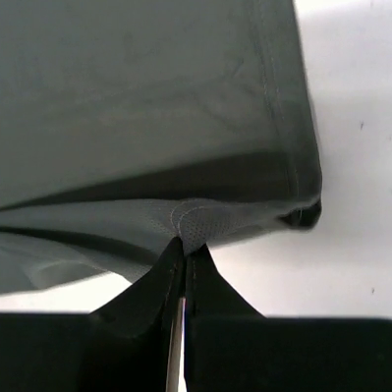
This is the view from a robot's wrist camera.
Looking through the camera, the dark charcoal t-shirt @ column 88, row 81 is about 9.0 in away.
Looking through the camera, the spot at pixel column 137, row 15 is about 8.0 in away.
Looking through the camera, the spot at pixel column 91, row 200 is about 10.6 in away.
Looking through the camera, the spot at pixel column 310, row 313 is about 10.7 in away.
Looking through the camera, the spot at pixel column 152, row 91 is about 8.7 in away.
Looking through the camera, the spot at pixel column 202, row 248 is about 5.1 in away.
